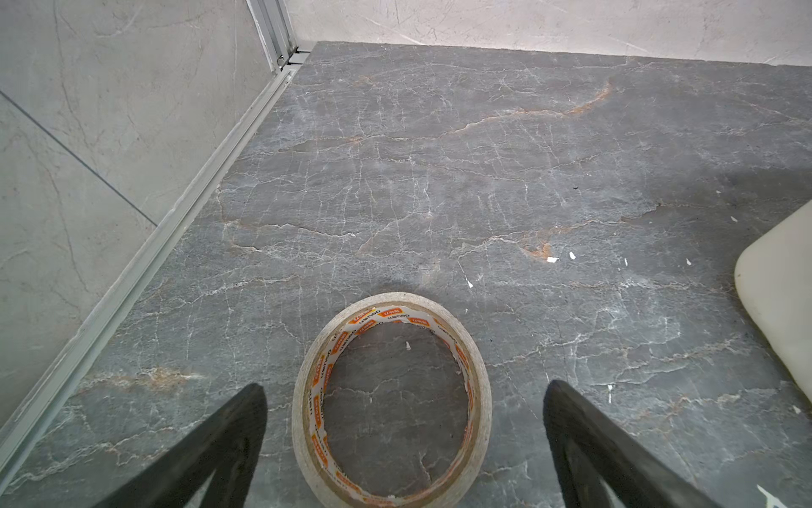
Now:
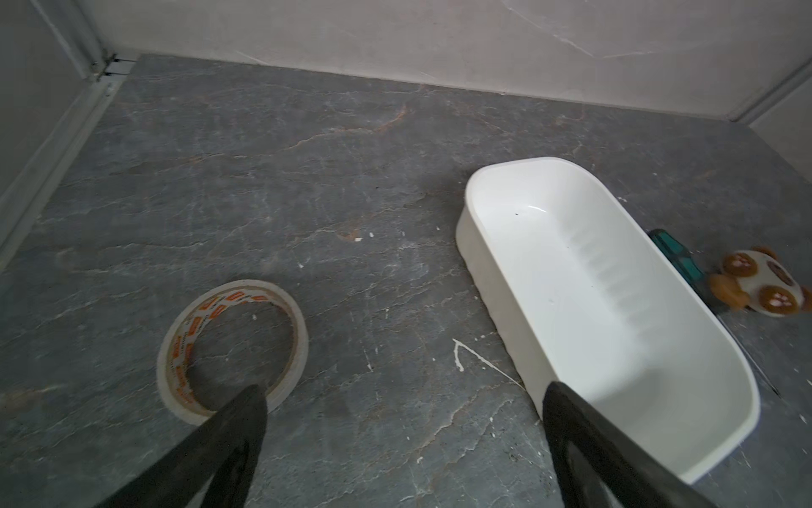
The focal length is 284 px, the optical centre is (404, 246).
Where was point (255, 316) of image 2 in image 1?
[409, 345]
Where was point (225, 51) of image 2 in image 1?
[393, 34]
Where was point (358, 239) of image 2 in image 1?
[552, 259]
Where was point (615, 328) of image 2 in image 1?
out of view
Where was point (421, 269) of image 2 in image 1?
[666, 328]
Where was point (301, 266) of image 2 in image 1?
[470, 284]
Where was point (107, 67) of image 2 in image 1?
[289, 58]
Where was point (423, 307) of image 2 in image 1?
[679, 399]
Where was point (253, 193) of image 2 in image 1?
[413, 181]
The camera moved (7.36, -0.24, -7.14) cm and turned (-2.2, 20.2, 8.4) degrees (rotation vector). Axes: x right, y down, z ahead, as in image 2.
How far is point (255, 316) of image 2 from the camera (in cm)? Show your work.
Match in image 1: (409, 345)
Lens distortion: small
With the camera's turn undone = (409, 345) rotated by (2.2, -20.2, -8.4) degrees = (321, 343)
Shift in x = 321 - 255 = 66 px
Pixels from centre = 321 - 404 = -83 px
Depth = (focal length * move right - pixels from centre * move ahead) / shift = (284 * 7.36 - (-83) * (-7.14)) / 66 = (2090.24 - 592.62) / 66 = 1497.62 / 66 = 22.7 cm
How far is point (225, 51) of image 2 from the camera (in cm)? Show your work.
Match in image 1: (393, 34)
Lens distortion: small, but non-square pixels can throw off triangulation
Estimated depth ~ 39.8 cm
